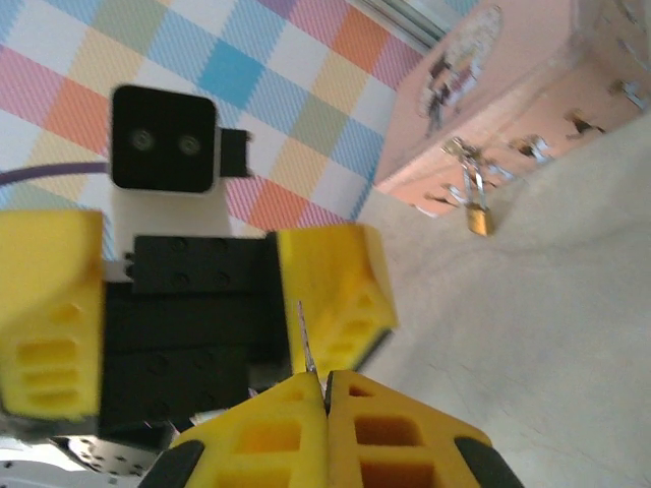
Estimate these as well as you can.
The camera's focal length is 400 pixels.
Compare the depth of pixel <609, 436> and the pink rectangular tin at pixel <509, 102>. Which is farther? Answer: pink rectangular tin at pixel <509, 102>
State how much farther from the camera pixel <42, 151> is than the tiny padlock at pixel <478, 215>. I need it in centimetres. Answer: 25.4
Pixel <450, 432>: less than 4 cm from camera? Reply YES or NO. Answer: NO.
Is it the case that pixel <319, 352> lies farther from the camera than pixel <146, 186>? Reply YES or NO. Answer: NO.
I need to know: is pixel <418, 423> nearer the camera than pixel <581, 451> is? Reply YES or NO. Answer: YES.
